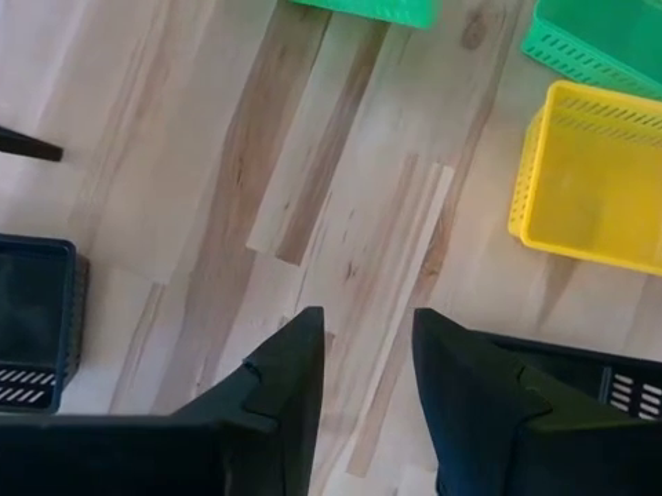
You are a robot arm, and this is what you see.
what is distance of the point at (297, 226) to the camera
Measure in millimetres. 348 mm.
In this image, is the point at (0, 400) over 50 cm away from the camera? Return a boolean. False
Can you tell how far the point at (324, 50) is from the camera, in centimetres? 35.0 cm.
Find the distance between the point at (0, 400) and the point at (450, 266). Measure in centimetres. 33.3 cm.
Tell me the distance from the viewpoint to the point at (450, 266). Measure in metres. 0.354 m.
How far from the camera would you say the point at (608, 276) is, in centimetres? 35.9 cm.
